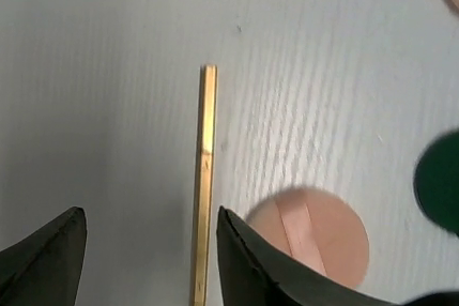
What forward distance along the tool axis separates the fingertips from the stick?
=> Around 2.9 cm
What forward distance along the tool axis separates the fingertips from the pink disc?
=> Around 1.8 cm
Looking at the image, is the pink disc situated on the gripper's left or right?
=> Right
